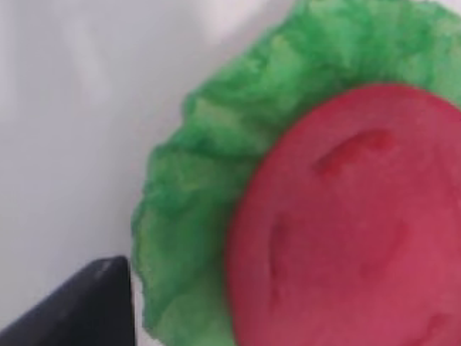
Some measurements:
1. tool tip to the tomato slice, distance please
[1] 5 cm
[2] 10 cm
1
